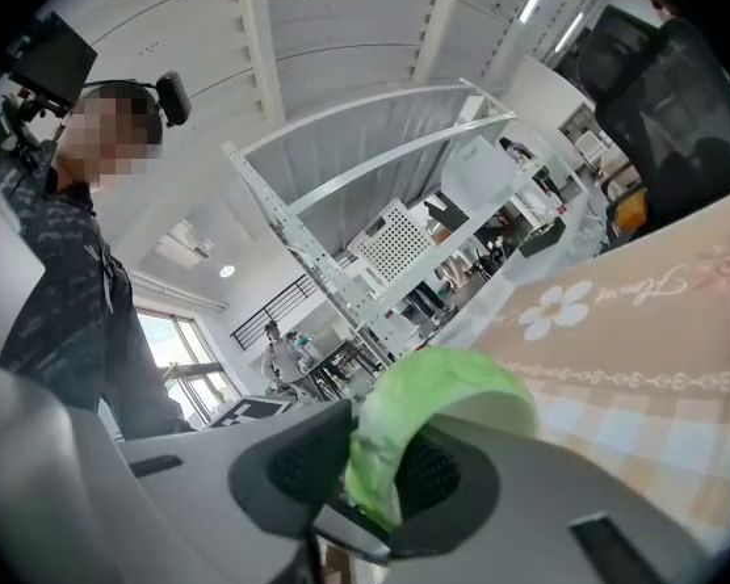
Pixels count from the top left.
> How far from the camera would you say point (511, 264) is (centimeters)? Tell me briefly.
116.0 cm from the camera.
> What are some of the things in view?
A gripper, a curved object, a person, a metal rack, a patterned cloth, a chair and windows
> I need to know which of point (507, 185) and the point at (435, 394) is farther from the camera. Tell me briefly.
I think point (507, 185).
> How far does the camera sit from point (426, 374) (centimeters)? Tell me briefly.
It's roughly 8.6 cm from the lens.
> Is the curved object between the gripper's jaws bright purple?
No, it's green and whitish.
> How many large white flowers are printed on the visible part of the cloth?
One
